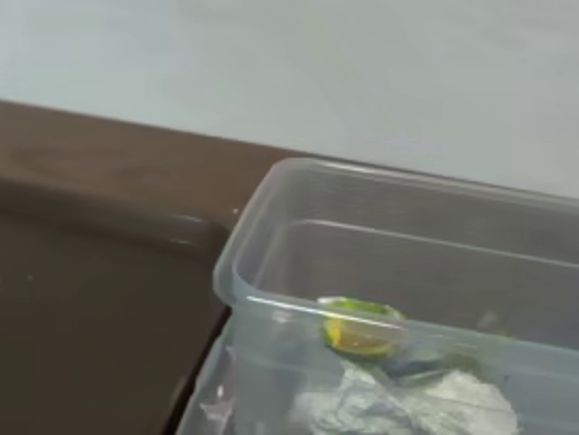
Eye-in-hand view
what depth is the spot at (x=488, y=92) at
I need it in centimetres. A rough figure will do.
56 centimetres, roughly.

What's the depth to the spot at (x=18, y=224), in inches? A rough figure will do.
I'd say 18 inches.

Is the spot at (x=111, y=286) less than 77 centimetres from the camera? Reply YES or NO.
YES.

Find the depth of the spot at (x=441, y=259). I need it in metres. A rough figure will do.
About 0.36 metres from the camera.

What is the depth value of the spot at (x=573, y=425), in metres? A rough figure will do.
Somewhere near 0.27 metres.

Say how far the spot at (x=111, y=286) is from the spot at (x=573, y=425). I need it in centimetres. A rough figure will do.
Looks like 27 centimetres.

